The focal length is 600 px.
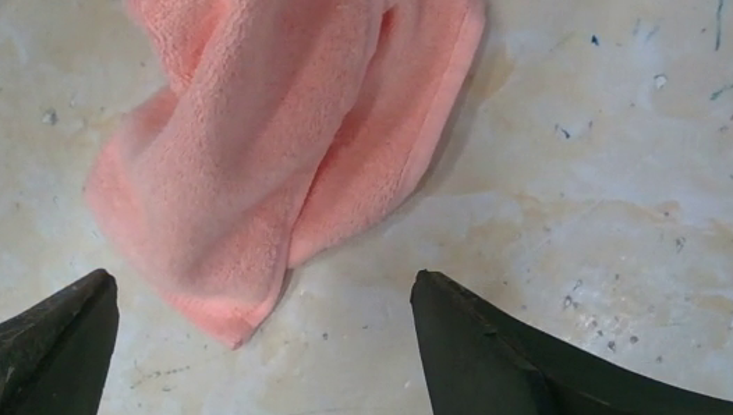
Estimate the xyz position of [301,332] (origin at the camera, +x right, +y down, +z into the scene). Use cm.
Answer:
(-2.7, 5.1, 24.8)

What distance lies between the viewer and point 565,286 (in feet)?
0.754

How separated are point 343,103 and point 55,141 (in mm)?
147

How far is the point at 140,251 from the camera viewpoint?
22.7 centimetres

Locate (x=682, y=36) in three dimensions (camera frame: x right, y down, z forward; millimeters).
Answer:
(107, -59, 221)

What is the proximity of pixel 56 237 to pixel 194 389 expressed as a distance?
0.097 metres

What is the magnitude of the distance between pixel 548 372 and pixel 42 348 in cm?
7.9

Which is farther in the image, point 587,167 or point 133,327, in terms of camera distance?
point 133,327

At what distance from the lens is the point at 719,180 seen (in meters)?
0.220

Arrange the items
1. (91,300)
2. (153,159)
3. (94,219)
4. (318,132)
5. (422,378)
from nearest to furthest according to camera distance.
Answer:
1. (91,300)
2. (153,159)
3. (318,132)
4. (422,378)
5. (94,219)

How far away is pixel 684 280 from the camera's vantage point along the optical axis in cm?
22.3

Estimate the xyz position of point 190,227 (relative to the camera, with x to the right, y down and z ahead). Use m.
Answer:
(-0.061, 0.007, 0.202)

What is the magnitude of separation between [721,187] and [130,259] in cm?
21.8

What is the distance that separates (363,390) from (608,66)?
15.2 cm

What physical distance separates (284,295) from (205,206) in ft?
0.218

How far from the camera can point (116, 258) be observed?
0.262 meters

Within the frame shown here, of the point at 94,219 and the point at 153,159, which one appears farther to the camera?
the point at 94,219

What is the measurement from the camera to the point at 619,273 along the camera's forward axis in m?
0.227

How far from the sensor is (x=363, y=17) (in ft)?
0.686

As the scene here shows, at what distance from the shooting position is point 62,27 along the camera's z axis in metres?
0.264

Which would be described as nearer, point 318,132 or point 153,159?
point 153,159

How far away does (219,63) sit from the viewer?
17.3cm

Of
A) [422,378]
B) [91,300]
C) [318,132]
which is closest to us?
[91,300]
